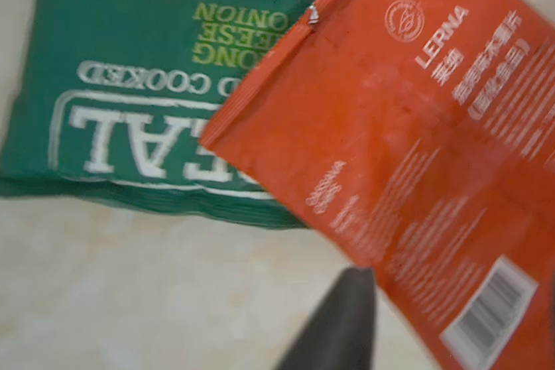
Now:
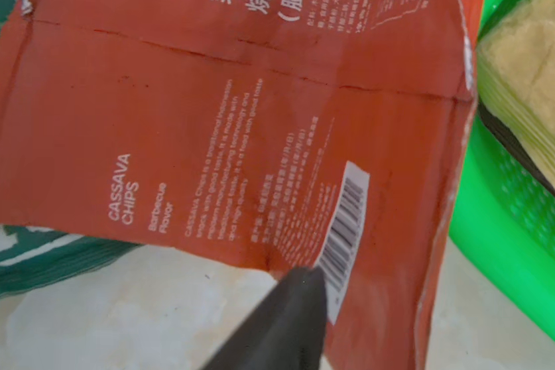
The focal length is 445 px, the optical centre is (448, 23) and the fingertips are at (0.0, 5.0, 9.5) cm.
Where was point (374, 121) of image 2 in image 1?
[548, 248]
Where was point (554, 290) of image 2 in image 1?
out of view
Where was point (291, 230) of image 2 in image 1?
[421, 276]
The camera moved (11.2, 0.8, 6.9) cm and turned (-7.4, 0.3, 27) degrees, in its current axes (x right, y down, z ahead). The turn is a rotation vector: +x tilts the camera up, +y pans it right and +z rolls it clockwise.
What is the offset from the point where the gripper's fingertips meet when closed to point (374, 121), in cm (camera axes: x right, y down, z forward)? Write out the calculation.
Same point in image 1: (548, 248)
Lens distortion: small
With the camera's turn undone = (548, 248) rotated by (7.4, -0.3, -27) degrees = (615, 117)
Disparity in x = 615 - 374 = 241 px
Pixels from centre = 615 - 448 = 167 px
Depth = (focal length * move right - pixels from centre * move ahead) / disparity = (445 * 11.2 - 167 * 6.9) / 241 = (4984 - 1152.3) / 241 = 3831.7 / 241 = 15.9 cm
Right of the camera ≈ -2.7 cm
Down from the camera ≈ 3.3 cm
From the fingertips = (right, down, depth) - fingertips = (-2.7, 3.3, 15.9) - (0.0, 5.0, 9.5) = (-2.7, -1.7, 6.4) cm
Would the fingertips close on that exact spot? no
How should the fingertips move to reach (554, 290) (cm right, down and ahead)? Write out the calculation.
Same point in image 1: out of view, so can't triangulate
Depth by eye ≈ 14.7 cm
Right of the camera ≈ 3.5 cm
Down from the camera ≈ 8.2 cm
From the fingertips = (right, down, depth) - fingertips = (3.5, 8.2, 14.7) - (0.0, 5.0, 9.5) = (3.5, 3.2, 5.2) cm
Would the fingertips close on that exact spot? no
